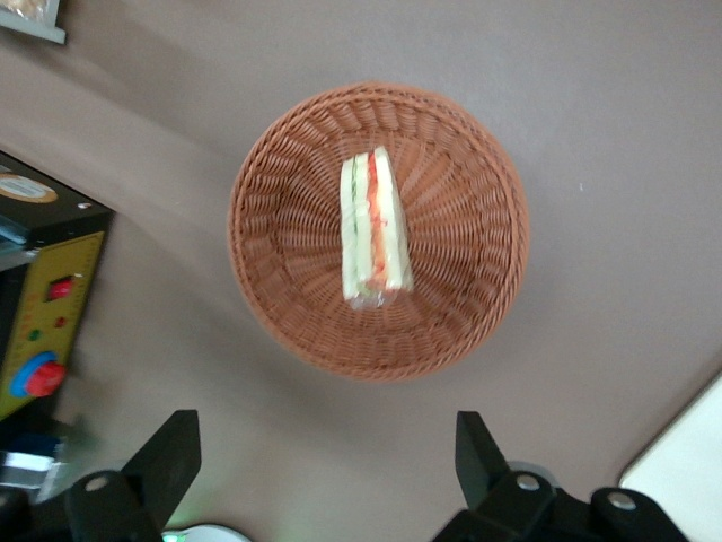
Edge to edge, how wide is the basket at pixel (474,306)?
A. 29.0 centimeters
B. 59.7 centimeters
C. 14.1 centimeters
A.
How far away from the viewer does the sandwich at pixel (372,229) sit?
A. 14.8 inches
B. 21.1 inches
A.
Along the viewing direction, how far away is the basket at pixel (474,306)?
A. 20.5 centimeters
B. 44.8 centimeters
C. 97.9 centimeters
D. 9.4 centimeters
B.
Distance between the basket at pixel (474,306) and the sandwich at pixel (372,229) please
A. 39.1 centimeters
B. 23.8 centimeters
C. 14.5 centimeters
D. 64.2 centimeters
C.
